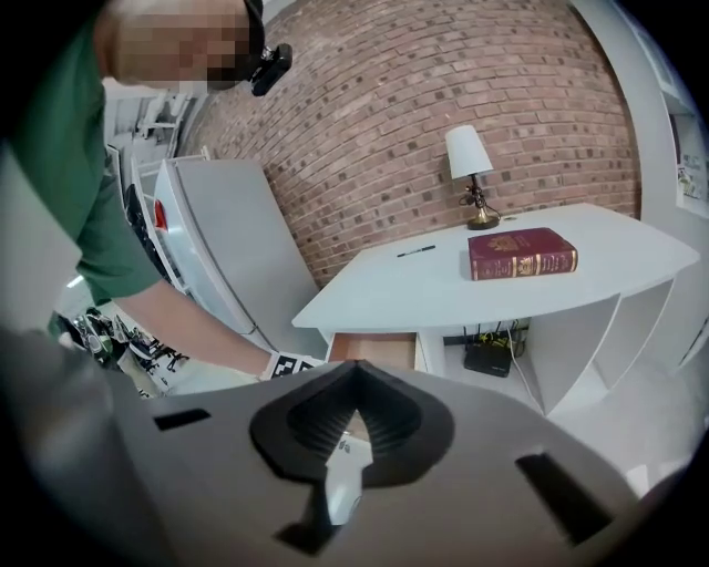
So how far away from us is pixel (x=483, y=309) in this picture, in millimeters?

~239 millimeters.

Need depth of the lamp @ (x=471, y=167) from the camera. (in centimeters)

~43.3 centimeters.

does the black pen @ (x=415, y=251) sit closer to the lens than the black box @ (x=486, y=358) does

Yes.

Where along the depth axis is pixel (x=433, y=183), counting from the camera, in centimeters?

~64.0 centimeters.

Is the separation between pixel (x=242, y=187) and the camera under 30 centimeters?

No.

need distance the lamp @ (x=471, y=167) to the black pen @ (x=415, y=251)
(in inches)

~14.0 inches.

